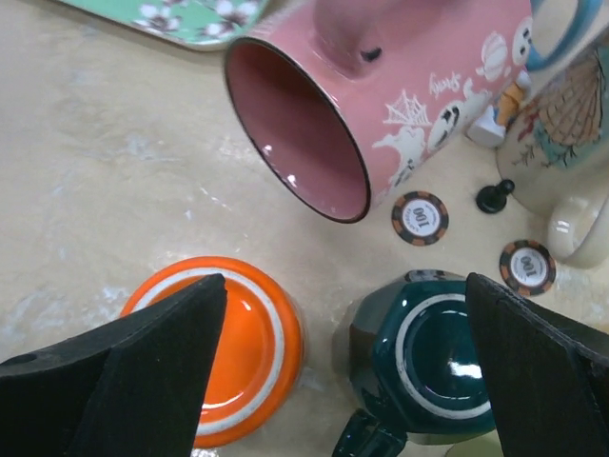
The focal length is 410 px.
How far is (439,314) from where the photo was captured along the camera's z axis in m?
0.151

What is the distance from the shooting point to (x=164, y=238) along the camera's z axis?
11.12 inches

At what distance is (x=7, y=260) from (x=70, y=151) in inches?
3.18

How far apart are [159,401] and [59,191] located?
0.791ft

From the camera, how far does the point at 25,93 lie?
31.4 centimetres

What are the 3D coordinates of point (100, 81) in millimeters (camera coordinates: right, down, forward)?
(-147, -107, 317)

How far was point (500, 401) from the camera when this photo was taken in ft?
0.351

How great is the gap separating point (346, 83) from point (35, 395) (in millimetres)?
112

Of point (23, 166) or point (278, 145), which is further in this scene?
point (23, 166)

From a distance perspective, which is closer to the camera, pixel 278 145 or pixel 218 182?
pixel 278 145

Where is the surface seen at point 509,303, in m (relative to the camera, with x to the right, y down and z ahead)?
(0.056, 0.020, 0.106)

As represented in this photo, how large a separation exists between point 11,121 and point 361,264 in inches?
10.29

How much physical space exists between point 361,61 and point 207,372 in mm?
108

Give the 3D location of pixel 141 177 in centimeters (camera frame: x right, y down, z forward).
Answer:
(-11.0, -3.5, 29.5)

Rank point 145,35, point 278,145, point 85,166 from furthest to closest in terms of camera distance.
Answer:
point 145,35
point 85,166
point 278,145

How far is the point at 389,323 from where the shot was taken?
0.151 metres

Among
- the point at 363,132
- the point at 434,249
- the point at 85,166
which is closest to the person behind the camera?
the point at 363,132

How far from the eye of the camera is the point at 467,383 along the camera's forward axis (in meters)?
0.139

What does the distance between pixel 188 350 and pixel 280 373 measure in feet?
0.239

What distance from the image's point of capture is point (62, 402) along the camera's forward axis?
0.225 feet

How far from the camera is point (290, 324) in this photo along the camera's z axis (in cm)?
18.6

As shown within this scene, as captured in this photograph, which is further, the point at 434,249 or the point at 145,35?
the point at 145,35

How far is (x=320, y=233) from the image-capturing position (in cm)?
28.2
